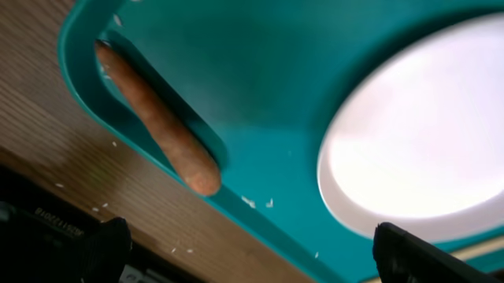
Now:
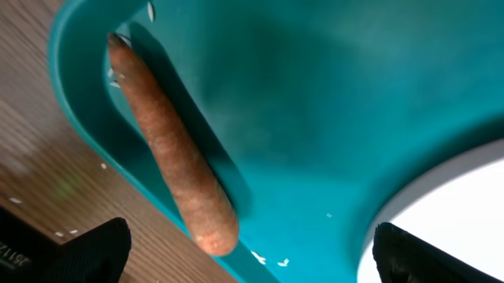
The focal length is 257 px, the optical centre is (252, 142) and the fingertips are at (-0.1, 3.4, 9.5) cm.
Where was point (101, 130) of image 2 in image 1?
[105, 111]
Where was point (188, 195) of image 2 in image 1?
[171, 146]
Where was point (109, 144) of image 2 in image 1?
[111, 119]
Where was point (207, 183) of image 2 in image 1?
[183, 135]
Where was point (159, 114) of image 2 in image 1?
[137, 89]
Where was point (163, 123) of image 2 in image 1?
[142, 95]
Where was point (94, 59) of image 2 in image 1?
[89, 60]
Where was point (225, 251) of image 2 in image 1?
[211, 189]
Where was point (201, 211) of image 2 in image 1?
[183, 157]
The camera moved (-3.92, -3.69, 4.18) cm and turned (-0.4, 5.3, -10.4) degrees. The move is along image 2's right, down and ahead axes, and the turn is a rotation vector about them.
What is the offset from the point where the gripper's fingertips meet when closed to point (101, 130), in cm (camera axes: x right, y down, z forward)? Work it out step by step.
In image 1: (105, 111)
Lens distortion: small
Without the rotation = (105, 111) rotated by (0.4, -5.3, 10.4) degrees = (80, 77)
Parallax in y = 77 - 130 = -53 px
Pixels from centre = 77 - 142 = -65 px
Depth = (focal length × move down - pixels from centre × move ahead) / parallax = (257 × (-3.69) - (-65) × 4.18) / (-53) = (-948.33 - (-271.7)) / (-53) = -676.63 / (-53) = 12.8 cm
Right of the camera = (x - centre x) × depth / focal length = (101 - 252) × 12.8 / 257 = -7.5 cm
Down from the camera = (y - centre y) × depth / focal length = (130 - 142) × 12.8 / 257 = -0.6 cm
From the fingertips = (right, down, depth) - fingertips = (-7.5, -0.6, 12.8) - (-0.1, 3.4, 9.5) = (-7.4, -4.0, 3.3) cm
Between the fingers? no
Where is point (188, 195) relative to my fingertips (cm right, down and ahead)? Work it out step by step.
In image 1: (171, 146)
Lens distortion: small
Without the rotation = (171, 146) rotated by (0.4, -5.3, 10.4) degrees = (145, 127)
Parallax in y = 127 - 195 = -68 px
Pixels from centre = 127 - 142 = -15 px
Depth = (focal length × move down - pixels from centre × move ahead) / parallax = (257 × (-3.69) - (-15) × 4.18) / (-68) = (-948.33 - (-62.7)) / (-68) = -885.63 / (-68) = 13.0 cm
Right of the camera = (x - centre x) × depth / focal length = (188 - 252) × 13.0 / 257 = -3.2 cm
Down from the camera = (y - centre y) × depth / focal length = (195 - 142) × 13.0 / 257 = 2.7 cm
From the fingertips = (right, down, depth) - fingertips = (-3.2, 2.7, 13.0) - (-0.1, 3.4, 9.5) = (-3.1, -0.7, 3.5) cm
Between the fingers? no
